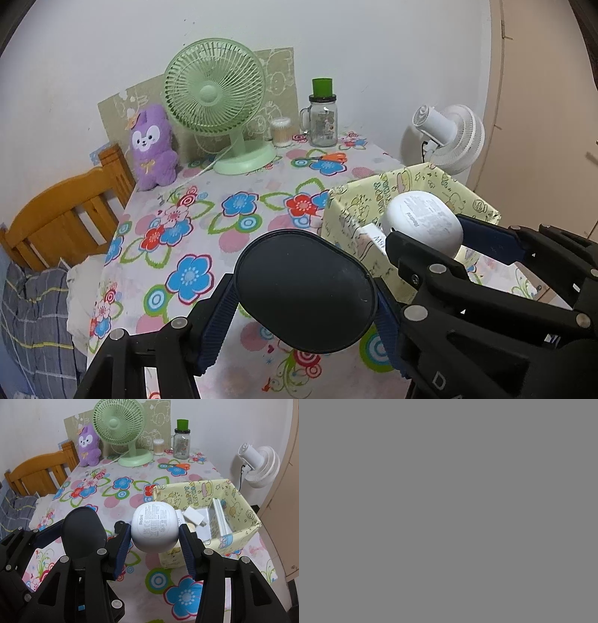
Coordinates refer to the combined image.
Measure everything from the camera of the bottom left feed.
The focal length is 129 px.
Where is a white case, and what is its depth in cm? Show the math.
Pixel: (154, 527)
Endpoints: (131, 526), (178, 527)
Size in the image = sqrt((178 - 131)**2 + (527 - 526)**2) = 47 px
Actual size ~ 4.3 cm
Depth = focal length * actual size / size in the image = 129 * 4.3 / 47 = 11.8 cm
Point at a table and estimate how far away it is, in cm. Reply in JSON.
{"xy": [135, 485], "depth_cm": 44.9}
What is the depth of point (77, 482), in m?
0.497
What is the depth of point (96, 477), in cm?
51.5
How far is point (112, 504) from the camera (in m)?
0.383
